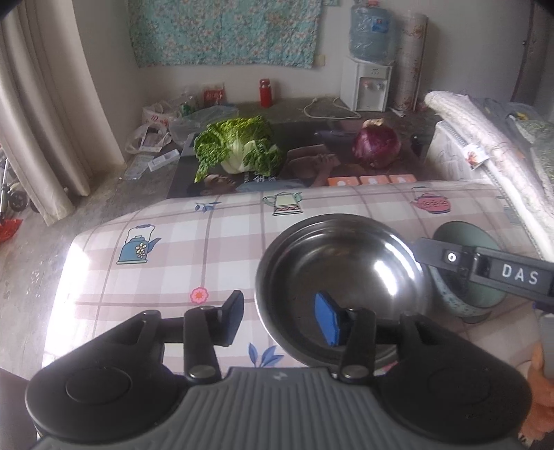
Is the red flask at [266, 92] further away from the camera than the leafy green cabbage at [239, 149]?
Answer:
Yes
Looking at this photo, what's the depth of the checked tablecloth at [173, 249] (centimeters)? Roughly is fine.
Answer:
Depth: 32 centimetres.
Am I right that the steel bowl at [339, 273] is closer to the camera than the purple cabbage at [376, 144], or not?
Answer:
Yes
Point [222, 108] and point [209, 268]: which of them is farther from the lens?
Answer:
The more distant is point [222, 108].
